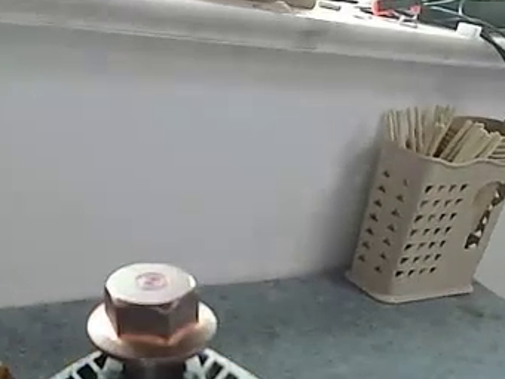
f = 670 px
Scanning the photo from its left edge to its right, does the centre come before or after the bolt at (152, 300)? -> after
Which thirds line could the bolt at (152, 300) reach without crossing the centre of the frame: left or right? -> left
